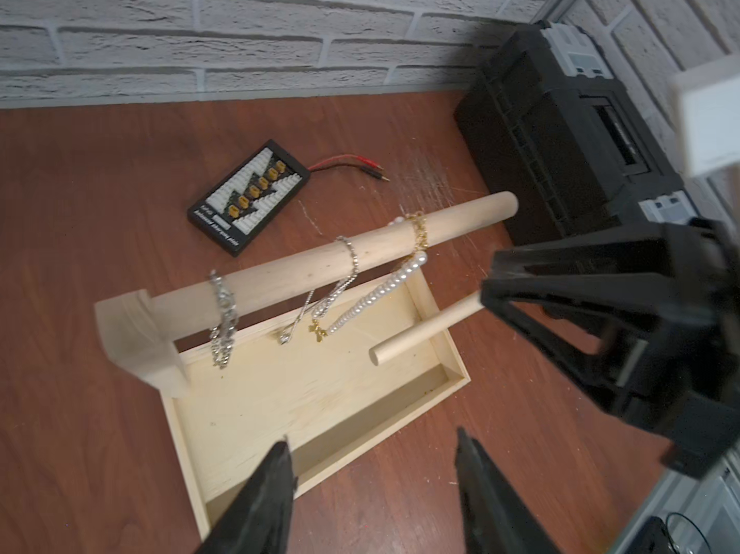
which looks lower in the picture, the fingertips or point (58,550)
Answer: point (58,550)
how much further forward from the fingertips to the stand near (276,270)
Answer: approx. 0.074 meters
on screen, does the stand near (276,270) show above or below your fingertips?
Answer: above
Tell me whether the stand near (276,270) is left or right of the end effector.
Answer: left
